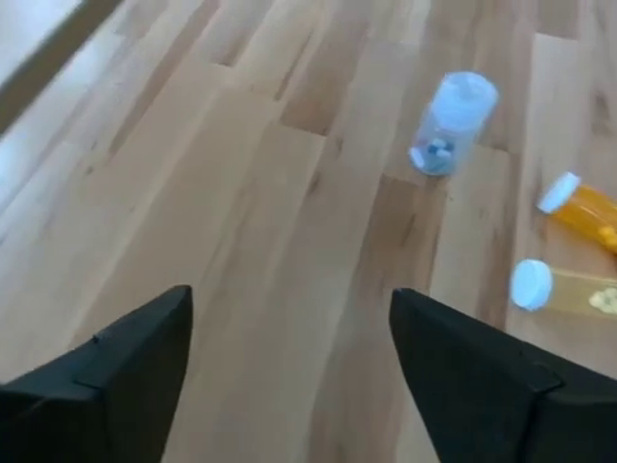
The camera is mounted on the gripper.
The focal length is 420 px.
Input: A puck slides from the yellow bottle at (x=572, y=201) horizontally toward the left border of the image. Will it go over the image's central vertical line?
(A) no (B) yes
Output: (B)
Input: If the gripper shifted slightly left, as seen from its camera, would its distance to the yellow bottle at (x=572, y=201) become smaller or larger?
(A) smaller (B) larger
Output: (B)
Input: Is a small rightward camera yaw a good way to centre the white cap at (x=532, y=278)?
(A) no (B) yes
Output: (B)
